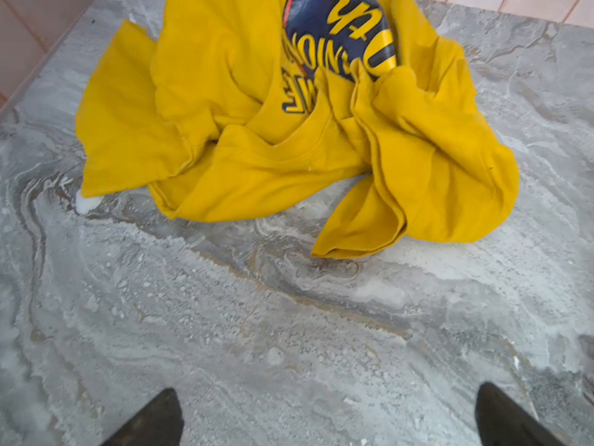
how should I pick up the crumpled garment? Pinch a raised fold of the fabric and lift slowly so it doesn't drag or snag.
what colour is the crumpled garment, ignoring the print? Mustard yellow
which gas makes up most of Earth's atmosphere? Nitrogen
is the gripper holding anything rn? No, the fingers are apart with nothing between them.
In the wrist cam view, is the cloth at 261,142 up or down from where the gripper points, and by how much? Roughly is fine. It's 0.05 m up.
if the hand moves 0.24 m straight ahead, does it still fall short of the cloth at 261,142 No
